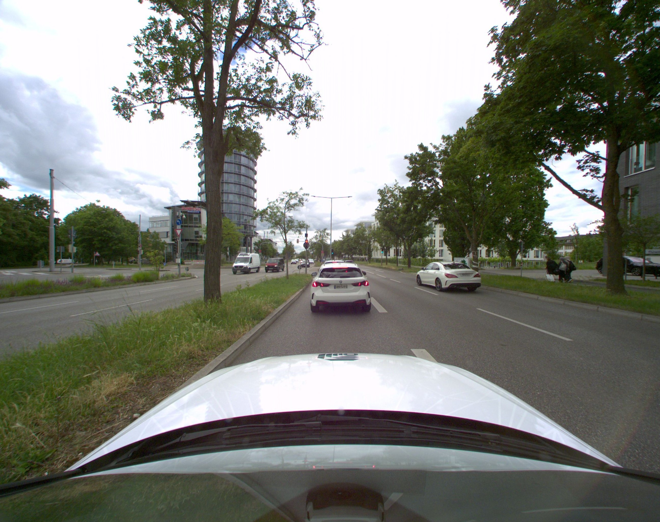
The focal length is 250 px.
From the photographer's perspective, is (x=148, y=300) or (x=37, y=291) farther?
(x=37, y=291)

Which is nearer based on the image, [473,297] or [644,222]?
[473,297]

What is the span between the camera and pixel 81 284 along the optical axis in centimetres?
1376

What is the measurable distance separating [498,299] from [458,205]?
13.5 meters

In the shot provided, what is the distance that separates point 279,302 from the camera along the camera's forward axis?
326 inches

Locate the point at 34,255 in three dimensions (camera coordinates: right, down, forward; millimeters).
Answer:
(-72257, -1033, 59464)

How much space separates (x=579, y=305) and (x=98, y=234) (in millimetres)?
65621

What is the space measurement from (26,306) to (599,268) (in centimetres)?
3818

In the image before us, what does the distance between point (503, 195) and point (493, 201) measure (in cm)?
494

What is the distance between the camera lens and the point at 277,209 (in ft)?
49.1

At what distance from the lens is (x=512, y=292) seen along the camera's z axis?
10374 millimetres

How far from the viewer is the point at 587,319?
6.05 m

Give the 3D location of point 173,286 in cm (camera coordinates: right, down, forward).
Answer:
(-1037, 174, 1592)

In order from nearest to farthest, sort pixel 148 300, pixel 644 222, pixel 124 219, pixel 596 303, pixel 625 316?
pixel 625 316, pixel 596 303, pixel 148 300, pixel 644 222, pixel 124 219

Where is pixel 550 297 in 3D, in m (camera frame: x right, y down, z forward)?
(7.51, 1.29, 8.59)

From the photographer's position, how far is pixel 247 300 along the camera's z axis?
23.5ft

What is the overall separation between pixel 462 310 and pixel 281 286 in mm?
8193

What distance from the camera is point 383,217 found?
3355 cm

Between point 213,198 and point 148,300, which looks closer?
point 213,198

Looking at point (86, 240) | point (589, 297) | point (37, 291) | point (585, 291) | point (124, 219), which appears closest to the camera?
point (589, 297)

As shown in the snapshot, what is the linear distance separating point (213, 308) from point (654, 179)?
2523cm

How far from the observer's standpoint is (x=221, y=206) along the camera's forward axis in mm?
7108

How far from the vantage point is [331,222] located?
3940 cm
